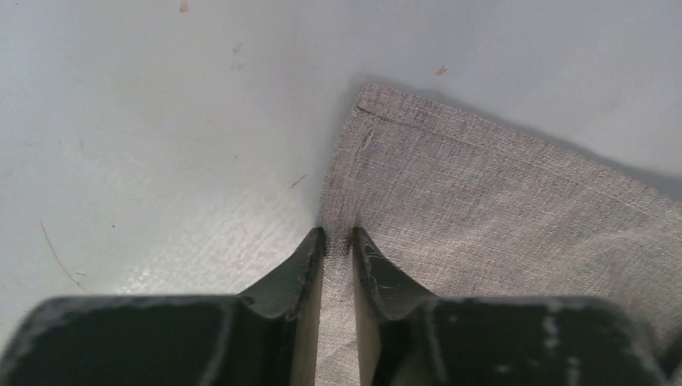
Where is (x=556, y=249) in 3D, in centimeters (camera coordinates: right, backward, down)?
(9.8, -15.8, 2.5)

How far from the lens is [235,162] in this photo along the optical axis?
132mm

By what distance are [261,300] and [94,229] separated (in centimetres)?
11.3

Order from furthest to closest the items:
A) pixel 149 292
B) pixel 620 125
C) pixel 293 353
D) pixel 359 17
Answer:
pixel 149 292 → pixel 620 125 → pixel 359 17 → pixel 293 353

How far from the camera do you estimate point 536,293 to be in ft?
0.563

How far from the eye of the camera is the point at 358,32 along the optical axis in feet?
0.366

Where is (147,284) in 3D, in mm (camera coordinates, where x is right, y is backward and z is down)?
(-91, -160, 42)

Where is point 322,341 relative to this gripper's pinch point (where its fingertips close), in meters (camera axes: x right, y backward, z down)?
(-0.009, -0.033, 0.060)

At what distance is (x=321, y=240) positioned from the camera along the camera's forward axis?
0.129 meters

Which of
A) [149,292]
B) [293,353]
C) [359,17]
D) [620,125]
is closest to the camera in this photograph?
[293,353]

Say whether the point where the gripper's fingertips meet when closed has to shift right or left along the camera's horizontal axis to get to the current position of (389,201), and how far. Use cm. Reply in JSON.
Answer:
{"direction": "right", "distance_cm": 2.1}

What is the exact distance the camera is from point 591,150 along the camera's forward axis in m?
0.134

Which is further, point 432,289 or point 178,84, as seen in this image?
point 432,289

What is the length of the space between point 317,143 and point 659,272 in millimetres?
176

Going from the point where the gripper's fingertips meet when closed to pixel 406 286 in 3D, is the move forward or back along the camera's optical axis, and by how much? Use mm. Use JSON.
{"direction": "back", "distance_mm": 66}

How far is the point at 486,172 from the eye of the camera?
13.6cm

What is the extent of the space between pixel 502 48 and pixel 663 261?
0.135 meters

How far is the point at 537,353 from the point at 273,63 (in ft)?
0.361

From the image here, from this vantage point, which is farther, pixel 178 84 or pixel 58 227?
pixel 58 227

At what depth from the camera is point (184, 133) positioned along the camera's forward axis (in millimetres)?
126

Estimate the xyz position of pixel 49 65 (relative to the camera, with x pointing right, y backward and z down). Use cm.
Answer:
(-9.7, -11.3, -4.3)

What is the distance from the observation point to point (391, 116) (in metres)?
0.124

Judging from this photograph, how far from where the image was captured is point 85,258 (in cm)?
15.1

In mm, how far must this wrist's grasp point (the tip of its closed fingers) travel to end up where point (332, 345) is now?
72

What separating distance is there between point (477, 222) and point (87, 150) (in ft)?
0.515

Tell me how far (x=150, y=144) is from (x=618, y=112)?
17.4cm
